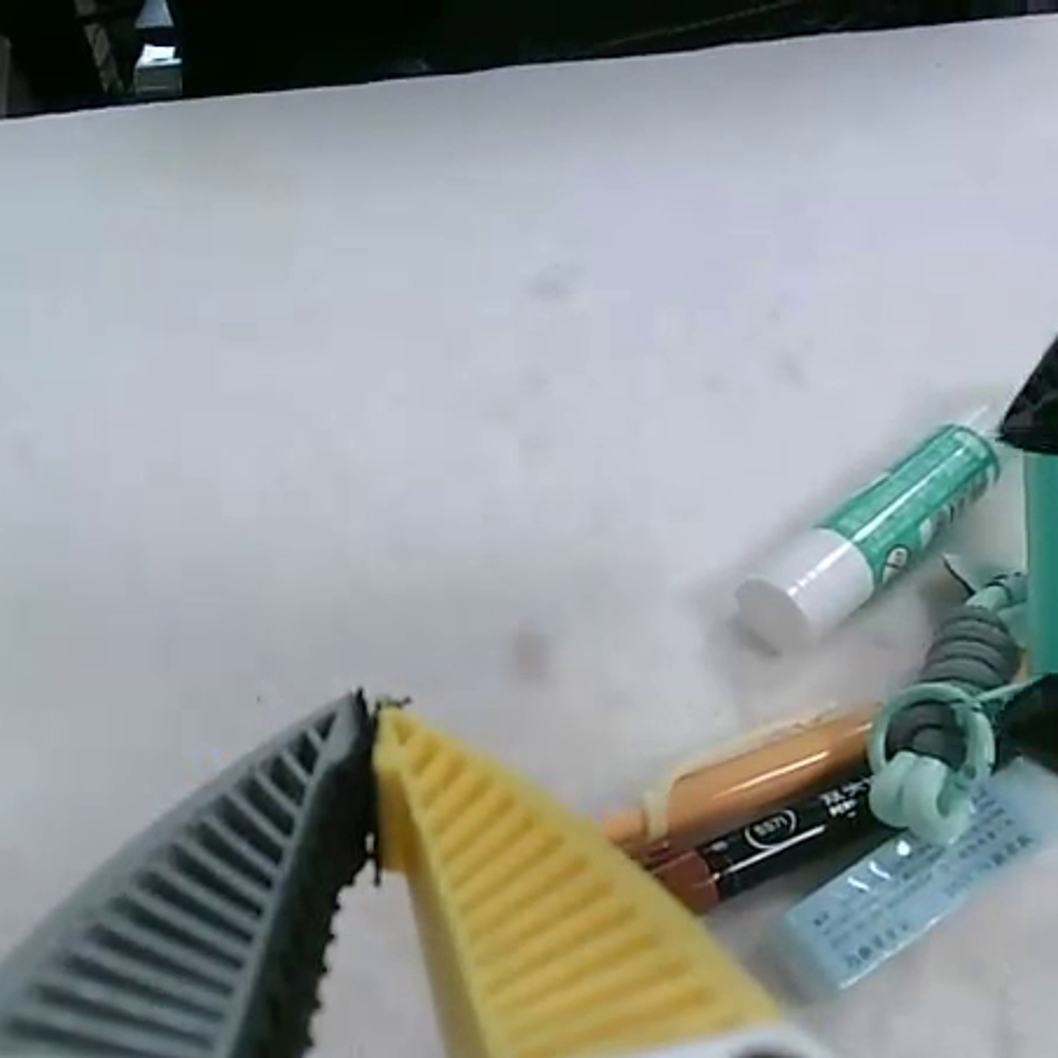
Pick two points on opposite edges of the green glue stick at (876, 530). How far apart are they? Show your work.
Physical size ~ 1.9 cm
Endpoints: (850, 497), (905, 567)
Size in pixels = sqrt((905 - 850)**2 + (567 - 497)**2) = 89 px
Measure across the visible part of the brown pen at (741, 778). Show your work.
Physical size ~ 1.2 cm
Endpoints: (733, 758), (758, 816)
Size in pixels = sqrt((758 - 733)**2 + (816 - 758)**2) = 63 px
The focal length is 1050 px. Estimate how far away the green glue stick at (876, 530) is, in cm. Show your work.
Distance from the camera = focal length * physical size / size in pixels = 1050 * 1.9 / 89 = 22.4 cm
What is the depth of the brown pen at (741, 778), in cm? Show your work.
Distance from the camera = focal length * physical size / size in pixels = 1050 * 1.2 / 63 = 20.0 cm
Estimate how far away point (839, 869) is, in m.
0.202
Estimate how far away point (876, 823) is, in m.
0.200
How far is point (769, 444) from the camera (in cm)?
27.2
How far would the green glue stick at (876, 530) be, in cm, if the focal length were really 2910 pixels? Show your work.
Distance from the camera = focal length * physical size / size in pixels = 2910 * 1.9 / 89 = 62.1 cm
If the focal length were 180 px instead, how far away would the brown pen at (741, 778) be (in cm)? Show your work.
Distance from the camera = focal length * physical size / size in pixels = 180 * 1.2 / 63 = 3.4 cm
